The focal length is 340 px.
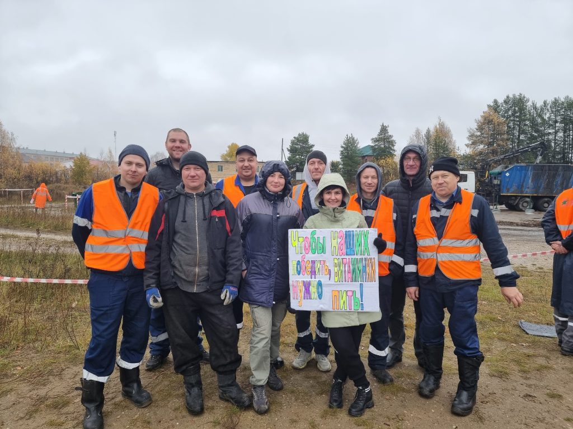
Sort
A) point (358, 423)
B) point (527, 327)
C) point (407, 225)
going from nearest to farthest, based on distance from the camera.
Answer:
1. point (358, 423)
2. point (407, 225)
3. point (527, 327)

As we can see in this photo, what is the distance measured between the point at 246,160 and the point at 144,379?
8.40 feet

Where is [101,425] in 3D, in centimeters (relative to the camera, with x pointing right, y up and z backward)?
(-150, -172, -277)

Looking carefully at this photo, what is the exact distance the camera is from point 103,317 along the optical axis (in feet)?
9.30

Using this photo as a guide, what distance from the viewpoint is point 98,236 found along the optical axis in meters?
2.88

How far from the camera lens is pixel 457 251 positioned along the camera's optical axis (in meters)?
3.04

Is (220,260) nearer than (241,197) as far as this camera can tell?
Yes

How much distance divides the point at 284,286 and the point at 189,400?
1.28 m

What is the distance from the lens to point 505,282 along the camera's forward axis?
2.95 meters

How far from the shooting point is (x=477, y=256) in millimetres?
3057

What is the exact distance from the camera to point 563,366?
12.3 ft

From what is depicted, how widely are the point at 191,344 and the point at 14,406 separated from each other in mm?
1710

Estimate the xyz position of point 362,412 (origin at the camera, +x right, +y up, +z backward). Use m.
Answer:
(0.65, -1.70, -2.92)

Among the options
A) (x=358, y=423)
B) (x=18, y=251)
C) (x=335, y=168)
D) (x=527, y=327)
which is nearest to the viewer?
(x=358, y=423)

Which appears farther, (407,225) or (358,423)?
(407,225)

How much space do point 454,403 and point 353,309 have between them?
47.9 inches

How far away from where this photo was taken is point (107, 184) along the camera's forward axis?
294 cm

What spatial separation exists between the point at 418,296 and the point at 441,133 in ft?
213

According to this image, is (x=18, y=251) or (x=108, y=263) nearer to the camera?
(x=108, y=263)

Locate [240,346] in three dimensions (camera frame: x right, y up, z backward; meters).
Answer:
(-0.58, -1.68, -4.32)

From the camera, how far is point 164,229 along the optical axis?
2938 mm

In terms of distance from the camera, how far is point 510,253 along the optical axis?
10.1 meters

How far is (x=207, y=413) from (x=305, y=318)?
1.37 metres
